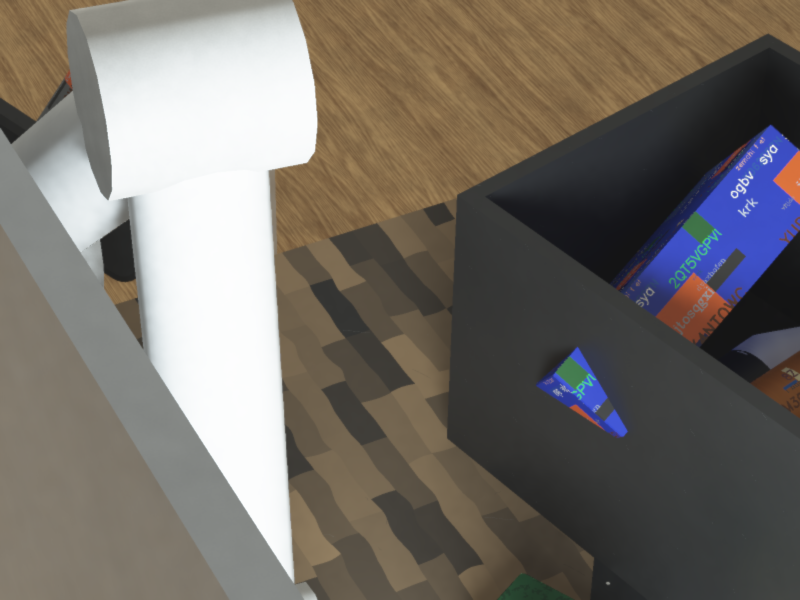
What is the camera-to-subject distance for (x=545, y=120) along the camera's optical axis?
343.7 cm

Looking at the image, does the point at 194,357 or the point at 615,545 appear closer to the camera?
the point at 194,357

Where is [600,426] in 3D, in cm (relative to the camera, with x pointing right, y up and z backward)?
(12.9, -8.1, -138.7)

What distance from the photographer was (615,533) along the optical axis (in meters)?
1.43

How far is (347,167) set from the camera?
10.938 ft

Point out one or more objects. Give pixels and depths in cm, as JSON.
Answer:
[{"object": "box", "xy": [700, 259], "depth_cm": 138.9}]

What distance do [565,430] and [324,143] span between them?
1998 millimetres

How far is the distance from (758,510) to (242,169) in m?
0.45

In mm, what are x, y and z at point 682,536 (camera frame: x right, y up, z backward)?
(179, -150, -1370)

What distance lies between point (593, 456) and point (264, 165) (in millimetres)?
480

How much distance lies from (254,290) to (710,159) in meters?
0.61

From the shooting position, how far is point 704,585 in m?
1.37

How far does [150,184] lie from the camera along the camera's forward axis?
0.98 m

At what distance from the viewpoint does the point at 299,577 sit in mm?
1444

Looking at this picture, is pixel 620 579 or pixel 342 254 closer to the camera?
pixel 620 579

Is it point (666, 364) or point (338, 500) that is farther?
point (338, 500)

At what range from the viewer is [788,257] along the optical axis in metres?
1.62

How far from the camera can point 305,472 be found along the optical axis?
152.0 cm
